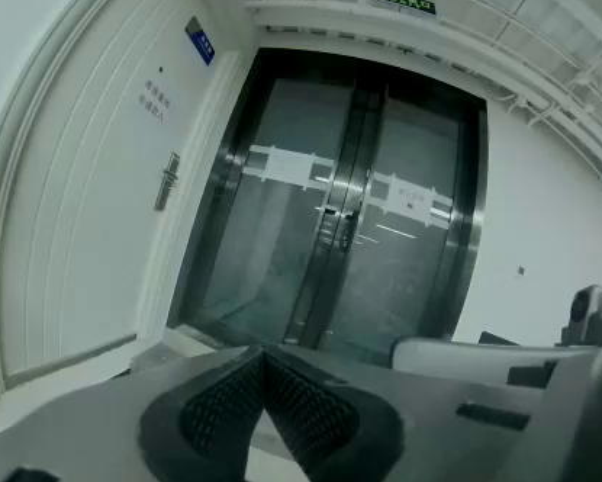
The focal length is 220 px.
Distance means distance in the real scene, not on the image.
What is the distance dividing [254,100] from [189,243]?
4.067 feet

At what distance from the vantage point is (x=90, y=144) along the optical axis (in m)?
0.549

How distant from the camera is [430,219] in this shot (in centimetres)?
145.1

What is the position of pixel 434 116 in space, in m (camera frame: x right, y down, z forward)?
(1.072, -0.949, 1.495)

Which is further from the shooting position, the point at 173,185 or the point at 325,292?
the point at 325,292

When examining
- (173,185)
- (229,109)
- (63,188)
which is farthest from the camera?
(229,109)

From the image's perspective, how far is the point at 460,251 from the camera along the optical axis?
1.424m

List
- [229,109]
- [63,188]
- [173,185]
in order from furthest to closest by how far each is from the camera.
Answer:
[229,109] → [173,185] → [63,188]

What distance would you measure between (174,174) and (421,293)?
172.3cm

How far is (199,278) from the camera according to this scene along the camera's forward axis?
1.475 metres

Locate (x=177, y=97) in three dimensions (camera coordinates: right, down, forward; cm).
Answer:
(-62.4, -76.7, 91.4)

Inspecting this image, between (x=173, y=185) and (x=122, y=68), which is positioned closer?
(x=122, y=68)

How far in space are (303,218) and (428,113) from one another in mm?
1295

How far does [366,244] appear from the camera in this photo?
1.456 meters

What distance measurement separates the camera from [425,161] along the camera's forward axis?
1475mm

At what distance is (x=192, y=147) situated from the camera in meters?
1.146

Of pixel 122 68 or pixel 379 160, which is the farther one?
pixel 379 160

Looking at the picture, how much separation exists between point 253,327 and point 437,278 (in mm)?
1316

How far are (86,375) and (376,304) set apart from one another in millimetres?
1739

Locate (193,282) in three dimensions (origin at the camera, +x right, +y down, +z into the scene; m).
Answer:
(-0.782, 0.311, 1.470)

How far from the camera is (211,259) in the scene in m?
1.486

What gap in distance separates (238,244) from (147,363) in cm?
100.8

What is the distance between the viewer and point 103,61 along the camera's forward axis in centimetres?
45.7
